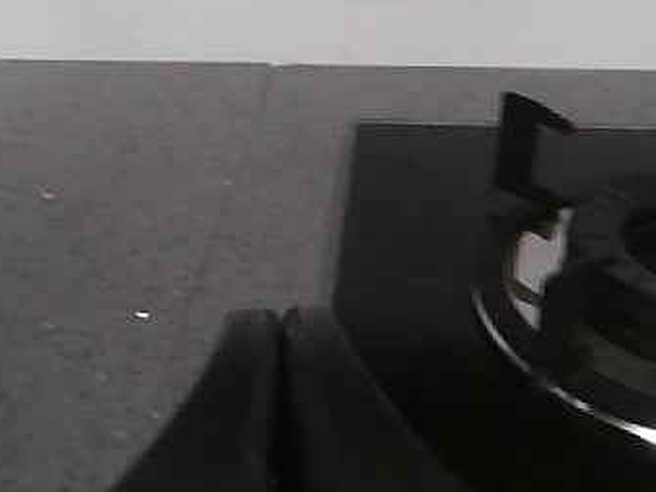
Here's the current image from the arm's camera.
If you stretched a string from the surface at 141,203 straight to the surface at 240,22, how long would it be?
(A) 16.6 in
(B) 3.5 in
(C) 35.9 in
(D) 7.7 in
D
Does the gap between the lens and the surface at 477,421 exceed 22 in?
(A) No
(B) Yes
A
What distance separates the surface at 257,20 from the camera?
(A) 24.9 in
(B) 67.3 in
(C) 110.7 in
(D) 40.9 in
A
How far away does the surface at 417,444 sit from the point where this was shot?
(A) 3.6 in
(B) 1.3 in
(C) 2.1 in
A
